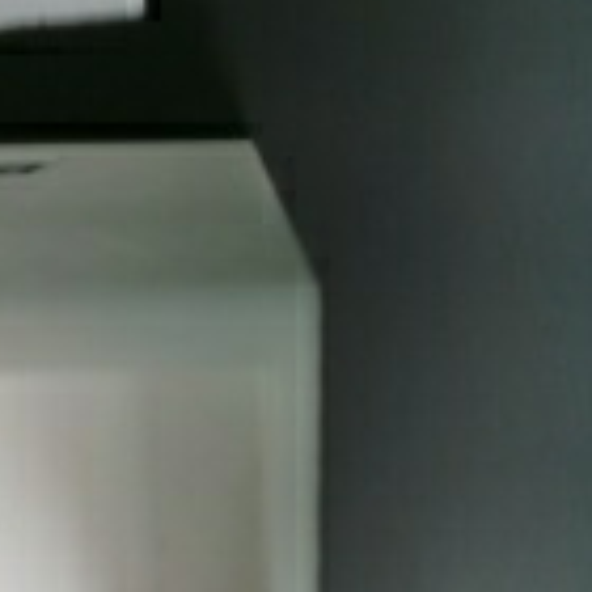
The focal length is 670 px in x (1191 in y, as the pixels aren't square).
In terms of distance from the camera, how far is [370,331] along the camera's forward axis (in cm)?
18.9

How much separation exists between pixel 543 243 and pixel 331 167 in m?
0.06

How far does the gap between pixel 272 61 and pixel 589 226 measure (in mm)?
91

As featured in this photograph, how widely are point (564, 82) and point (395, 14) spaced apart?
0.05m

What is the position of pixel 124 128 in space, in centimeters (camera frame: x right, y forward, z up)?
(-4.6, 17.6, 2.5)

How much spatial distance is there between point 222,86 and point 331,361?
5.2 cm

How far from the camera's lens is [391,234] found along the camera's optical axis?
187mm

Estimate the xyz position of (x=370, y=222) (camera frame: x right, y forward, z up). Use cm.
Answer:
(2.0, 18.6, 1.1)

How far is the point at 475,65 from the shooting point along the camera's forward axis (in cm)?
18.5

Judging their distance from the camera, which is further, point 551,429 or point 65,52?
point 551,429

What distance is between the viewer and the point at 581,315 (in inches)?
7.70

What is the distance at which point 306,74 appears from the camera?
0.590 feet

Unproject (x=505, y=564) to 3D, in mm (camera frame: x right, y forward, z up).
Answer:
(61, 201, -44)

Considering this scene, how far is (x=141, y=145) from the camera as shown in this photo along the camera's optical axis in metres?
0.17

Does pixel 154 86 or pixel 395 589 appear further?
pixel 395 589

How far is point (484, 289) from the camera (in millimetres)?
192

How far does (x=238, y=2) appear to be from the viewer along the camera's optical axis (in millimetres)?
176

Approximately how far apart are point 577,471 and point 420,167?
69 millimetres

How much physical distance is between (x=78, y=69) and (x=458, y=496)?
125 mm

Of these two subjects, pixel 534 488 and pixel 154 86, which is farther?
pixel 534 488

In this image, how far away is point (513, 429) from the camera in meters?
0.20
